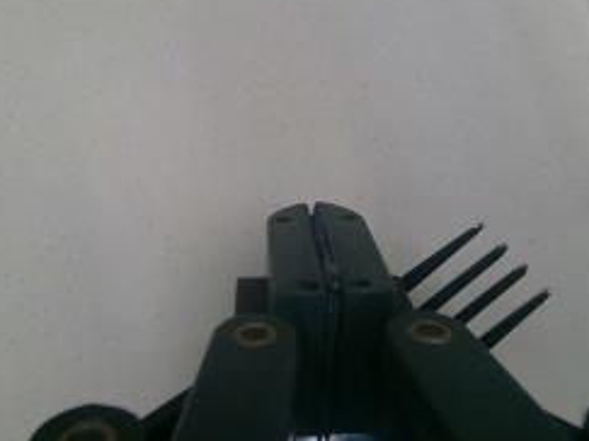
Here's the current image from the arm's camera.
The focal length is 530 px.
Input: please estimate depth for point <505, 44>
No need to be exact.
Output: Depth: 6 in.
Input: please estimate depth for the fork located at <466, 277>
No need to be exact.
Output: Depth: 4 in.
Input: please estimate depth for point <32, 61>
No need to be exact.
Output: Depth: 5 in.
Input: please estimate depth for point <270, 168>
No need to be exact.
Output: Depth: 5 in.
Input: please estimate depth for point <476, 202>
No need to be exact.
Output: Depth: 5 in.
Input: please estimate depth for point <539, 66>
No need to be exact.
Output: Depth: 6 in.
